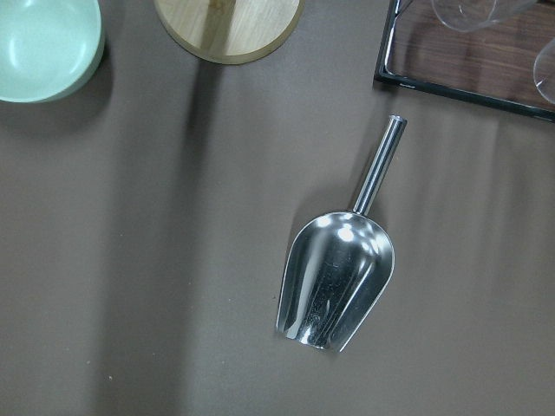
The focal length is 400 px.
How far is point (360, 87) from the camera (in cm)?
40.9
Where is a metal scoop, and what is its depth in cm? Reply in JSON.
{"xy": [342, 259], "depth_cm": 38.4}
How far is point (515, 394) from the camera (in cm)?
42.6
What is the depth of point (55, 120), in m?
0.392
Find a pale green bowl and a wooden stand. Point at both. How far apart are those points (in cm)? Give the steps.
Pale green bowl: at (50, 38), depth ~ 38.1 cm
Wooden stand: at (220, 30), depth ~ 38.9 cm
Gap in the image plane ~ 16.1 cm
Depth gap = 38.9 - 38.1 = 0.8 cm
Distance = sqrt(gap in the image plane**2 + depth gap**2) = sqrt(16.1**2 + 0.8**2) = 16.1 cm
